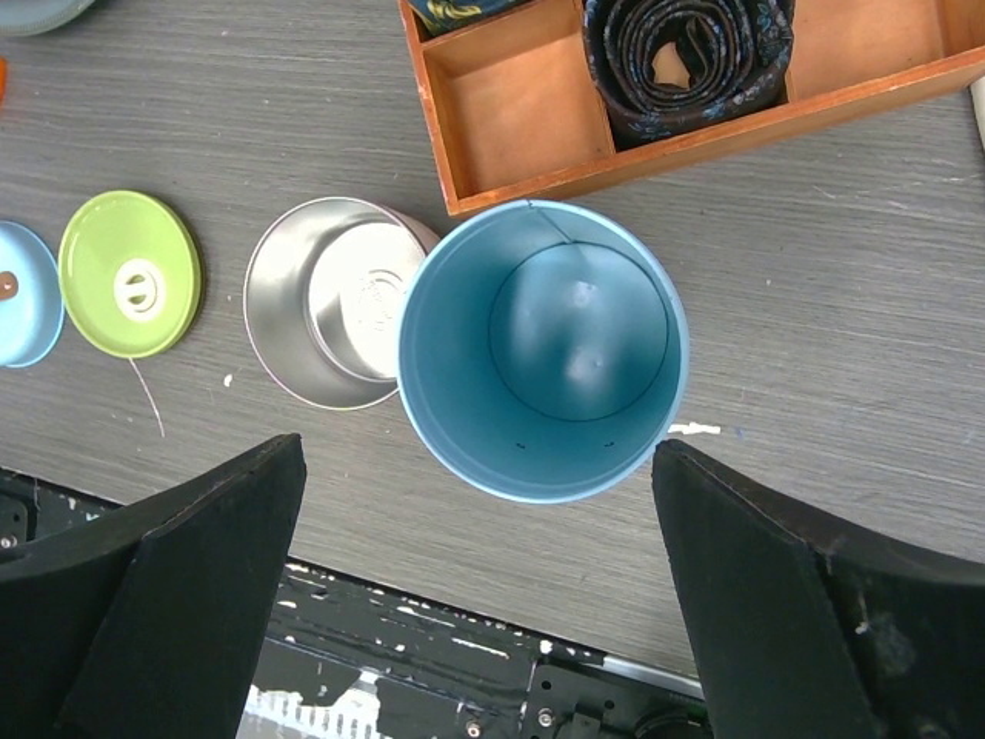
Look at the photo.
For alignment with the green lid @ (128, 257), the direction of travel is left.
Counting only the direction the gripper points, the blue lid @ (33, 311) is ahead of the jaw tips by 23.0 centimeters.
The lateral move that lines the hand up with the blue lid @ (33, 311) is 32.4 centimeters left.
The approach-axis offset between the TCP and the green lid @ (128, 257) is 24.9 centimeters.
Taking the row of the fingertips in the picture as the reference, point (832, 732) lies below it.
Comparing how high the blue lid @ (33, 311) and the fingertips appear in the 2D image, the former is higher.
